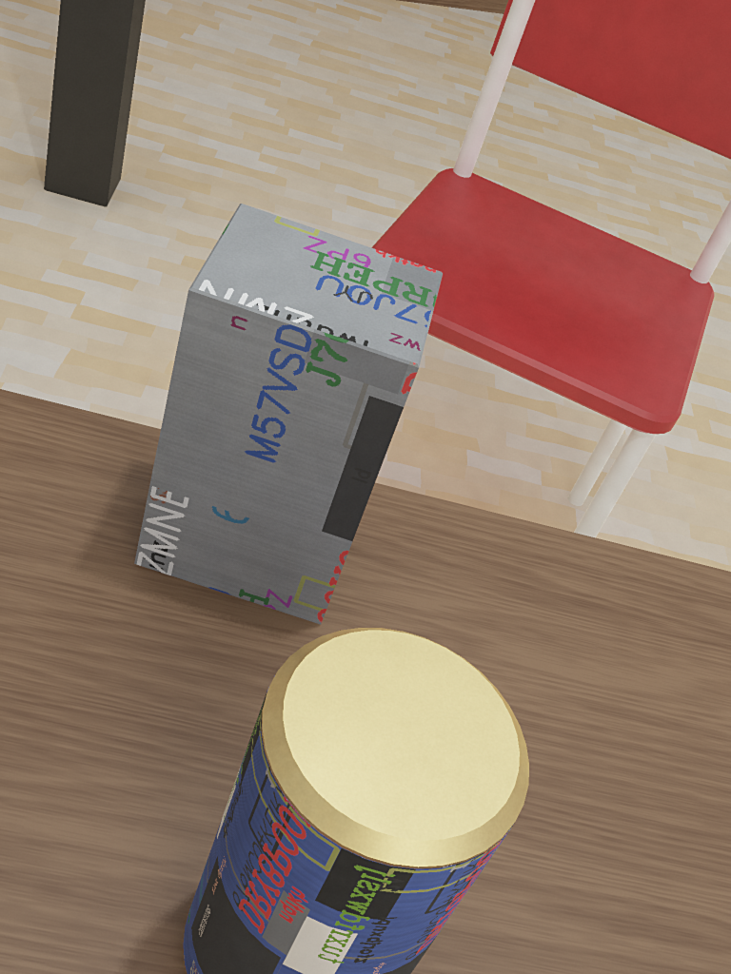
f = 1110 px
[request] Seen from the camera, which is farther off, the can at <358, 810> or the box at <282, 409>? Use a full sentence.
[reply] Comparing the box at <282, 409> and the can at <358, 810>, the more distant object is the box.
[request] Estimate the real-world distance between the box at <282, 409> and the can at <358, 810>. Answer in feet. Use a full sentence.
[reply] The segment joining the box at <282, 409> and the can at <358, 810> has a length of 0.5 feet.
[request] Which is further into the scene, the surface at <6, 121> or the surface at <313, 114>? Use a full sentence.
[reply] Between the surface at <313, 114> and the surface at <6, 121>, the one that lies farther from the camera is the surface at <313, 114>.
